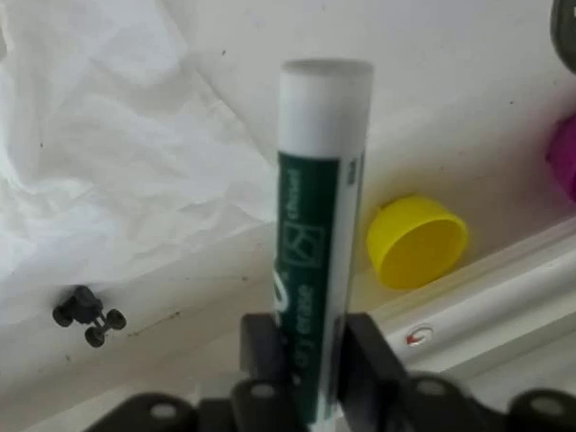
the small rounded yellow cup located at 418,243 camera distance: 45 centimetres
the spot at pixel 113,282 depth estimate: 41 centimetres
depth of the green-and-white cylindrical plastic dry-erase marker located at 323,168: 14 centimetres
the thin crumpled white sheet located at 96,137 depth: 33 centimetres
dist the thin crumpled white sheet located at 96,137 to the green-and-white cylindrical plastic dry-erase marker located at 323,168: 22 centimetres
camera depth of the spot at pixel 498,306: 44 centimetres
